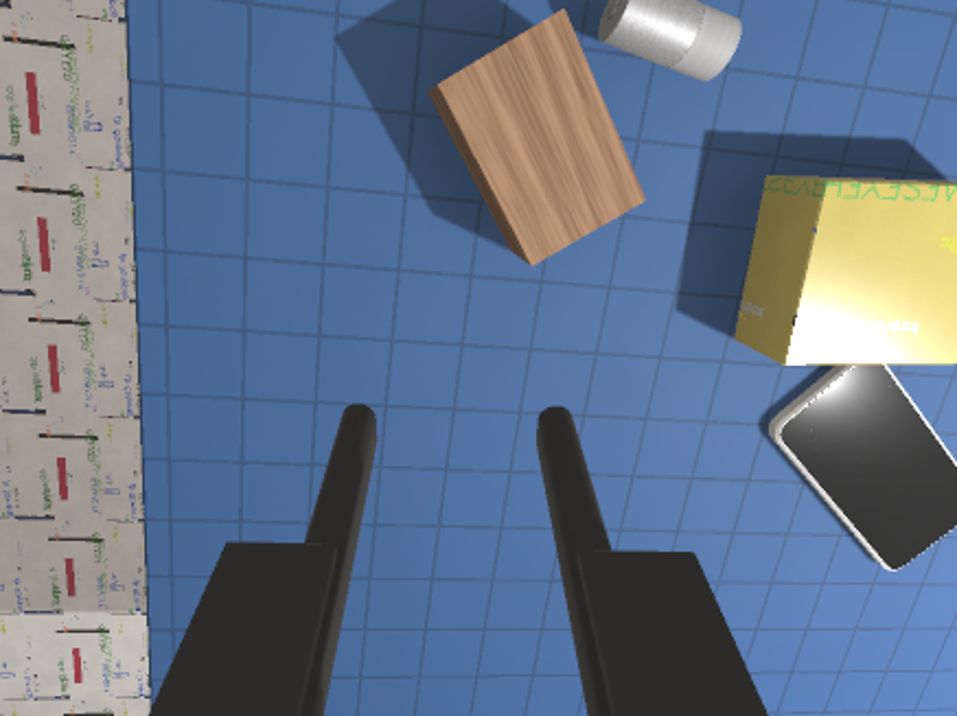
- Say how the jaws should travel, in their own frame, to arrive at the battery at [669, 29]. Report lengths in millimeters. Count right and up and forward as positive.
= +82, +79, +157
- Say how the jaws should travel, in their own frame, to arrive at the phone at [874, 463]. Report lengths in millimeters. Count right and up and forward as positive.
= +236, -138, +164
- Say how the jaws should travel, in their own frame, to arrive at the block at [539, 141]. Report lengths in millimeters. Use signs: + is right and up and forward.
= +31, +40, +132
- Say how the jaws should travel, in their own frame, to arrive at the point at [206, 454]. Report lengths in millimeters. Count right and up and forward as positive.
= -121, -110, +120
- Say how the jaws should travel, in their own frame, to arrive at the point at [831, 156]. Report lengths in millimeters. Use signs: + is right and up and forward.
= +178, +24, +190
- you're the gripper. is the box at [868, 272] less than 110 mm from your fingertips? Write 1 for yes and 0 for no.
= 0
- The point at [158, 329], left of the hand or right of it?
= left
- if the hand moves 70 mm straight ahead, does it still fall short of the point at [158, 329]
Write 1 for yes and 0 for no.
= 1
